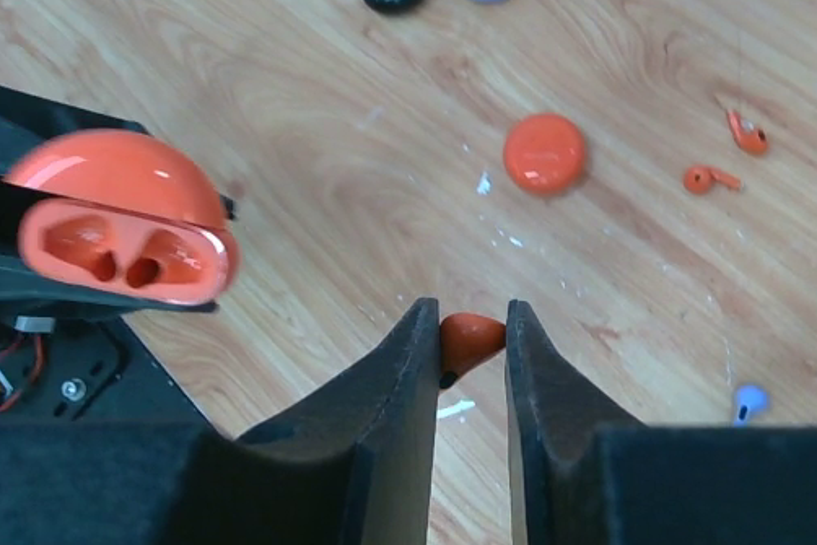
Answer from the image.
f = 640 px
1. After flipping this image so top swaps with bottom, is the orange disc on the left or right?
right
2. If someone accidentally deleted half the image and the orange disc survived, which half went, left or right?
left
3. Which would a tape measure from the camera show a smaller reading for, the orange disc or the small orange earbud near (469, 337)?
the small orange earbud
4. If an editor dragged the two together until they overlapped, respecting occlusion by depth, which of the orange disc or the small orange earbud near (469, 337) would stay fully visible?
the small orange earbud
